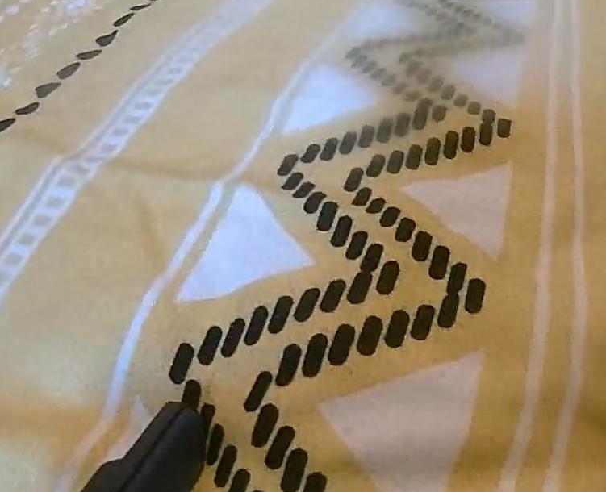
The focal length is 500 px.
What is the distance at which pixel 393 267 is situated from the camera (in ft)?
0.40

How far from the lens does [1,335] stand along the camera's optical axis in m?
0.13

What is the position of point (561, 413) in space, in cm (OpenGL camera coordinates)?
(5.4, -3.6, -9.0)

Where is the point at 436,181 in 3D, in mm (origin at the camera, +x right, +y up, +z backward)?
(38, 19, -140)

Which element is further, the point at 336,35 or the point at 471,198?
the point at 336,35

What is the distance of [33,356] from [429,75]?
166mm

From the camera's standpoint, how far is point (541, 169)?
138 millimetres

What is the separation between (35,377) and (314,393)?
80 mm

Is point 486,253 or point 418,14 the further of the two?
point 418,14

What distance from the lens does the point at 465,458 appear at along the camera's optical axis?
0.293 ft

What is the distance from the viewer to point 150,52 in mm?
228

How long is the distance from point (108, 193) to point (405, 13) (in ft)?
0.51

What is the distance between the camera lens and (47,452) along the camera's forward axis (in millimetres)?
108

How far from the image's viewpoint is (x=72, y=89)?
221 millimetres

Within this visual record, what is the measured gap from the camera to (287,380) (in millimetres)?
110

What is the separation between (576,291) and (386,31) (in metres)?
0.15

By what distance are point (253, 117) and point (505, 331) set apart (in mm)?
115

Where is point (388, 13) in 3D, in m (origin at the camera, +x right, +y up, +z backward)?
(0.036, 0.113, -0.218)

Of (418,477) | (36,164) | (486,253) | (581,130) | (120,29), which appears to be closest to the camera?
(418,477)

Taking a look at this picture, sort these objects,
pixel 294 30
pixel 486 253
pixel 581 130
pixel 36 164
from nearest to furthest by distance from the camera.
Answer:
pixel 486 253, pixel 581 130, pixel 36 164, pixel 294 30

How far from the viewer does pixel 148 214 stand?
15.2 centimetres

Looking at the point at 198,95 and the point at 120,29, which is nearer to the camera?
the point at 198,95

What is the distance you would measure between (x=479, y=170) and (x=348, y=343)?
68 mm
